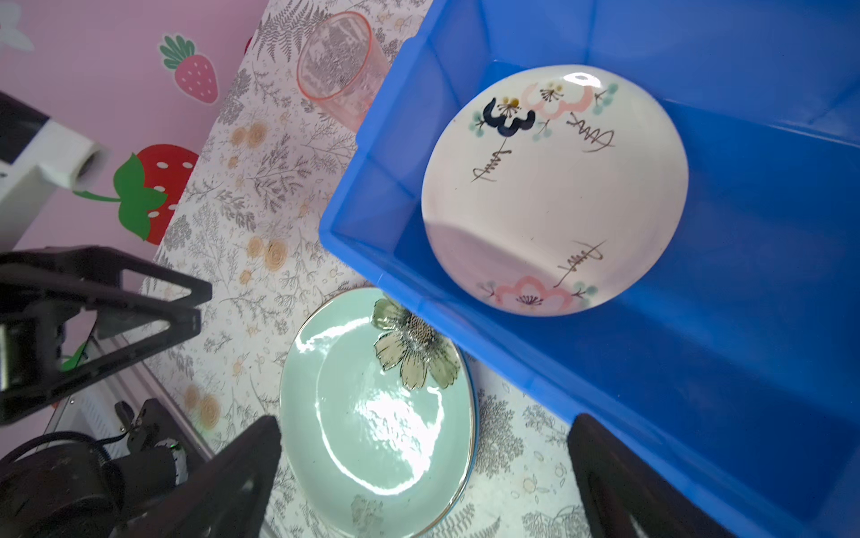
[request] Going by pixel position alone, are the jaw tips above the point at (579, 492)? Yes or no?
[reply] Yes.
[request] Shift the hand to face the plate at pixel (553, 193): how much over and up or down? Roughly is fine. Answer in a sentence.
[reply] To aim the arm at the plate at pixel (553, 193), jog it 11cm right and 2cm up.
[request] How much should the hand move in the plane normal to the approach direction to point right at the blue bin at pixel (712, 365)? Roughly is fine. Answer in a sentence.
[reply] Aligning the claw with the blue bin at pixel (712, 365) in gripper coordinates takes 20cm right and 6cm down.
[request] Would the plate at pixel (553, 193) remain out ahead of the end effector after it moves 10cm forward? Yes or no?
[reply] yes
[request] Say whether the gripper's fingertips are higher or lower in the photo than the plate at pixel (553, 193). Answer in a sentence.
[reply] In the photo, the gripper's fingertips appear lower than the plate at pixel (553, 193).
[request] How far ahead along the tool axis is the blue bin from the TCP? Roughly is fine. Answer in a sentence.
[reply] Measured along the approach axis, the fingertips are short of the blue bin by 9cm.
